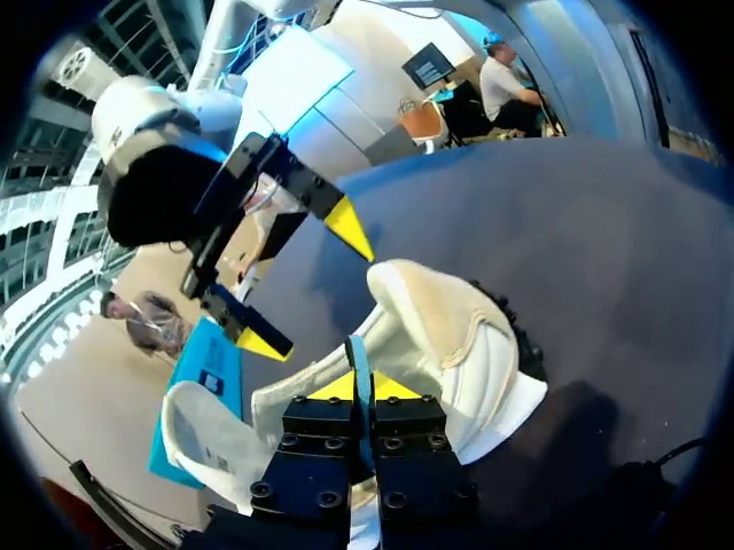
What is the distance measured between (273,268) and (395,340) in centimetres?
78.1

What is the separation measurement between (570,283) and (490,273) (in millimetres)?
77

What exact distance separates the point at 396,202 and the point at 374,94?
1953mm

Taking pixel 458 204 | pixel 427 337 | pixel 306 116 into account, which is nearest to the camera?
pixel 427 337

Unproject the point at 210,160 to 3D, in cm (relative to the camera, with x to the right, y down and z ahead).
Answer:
(-9.4, -7.3, 11.2)

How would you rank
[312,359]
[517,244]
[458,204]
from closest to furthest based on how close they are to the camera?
[517,244]
[458,204]
[312,359]

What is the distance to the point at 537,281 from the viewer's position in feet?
0.515

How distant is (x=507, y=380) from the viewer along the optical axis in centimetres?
9.0

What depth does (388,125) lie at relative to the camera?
1.782m

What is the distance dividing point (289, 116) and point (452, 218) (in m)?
1.774

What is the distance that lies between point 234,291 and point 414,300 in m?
1.807

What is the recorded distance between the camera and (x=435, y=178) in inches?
14.66

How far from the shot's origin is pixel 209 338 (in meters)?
0.504

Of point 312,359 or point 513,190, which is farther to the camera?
point 312,359

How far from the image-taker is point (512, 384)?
0.318 ft

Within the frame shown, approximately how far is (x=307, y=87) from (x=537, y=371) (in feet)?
6.468

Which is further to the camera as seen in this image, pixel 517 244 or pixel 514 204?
pixel 514 204

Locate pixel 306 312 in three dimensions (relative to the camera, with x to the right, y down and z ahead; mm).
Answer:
(-102, 55, 414)

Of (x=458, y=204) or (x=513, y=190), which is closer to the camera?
(x=513, y=190)

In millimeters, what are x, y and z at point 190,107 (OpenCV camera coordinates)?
(-200, -200, 168)

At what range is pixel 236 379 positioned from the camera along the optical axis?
45.2 cm

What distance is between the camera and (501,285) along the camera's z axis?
0.181m

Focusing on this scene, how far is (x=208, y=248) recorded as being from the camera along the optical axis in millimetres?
145
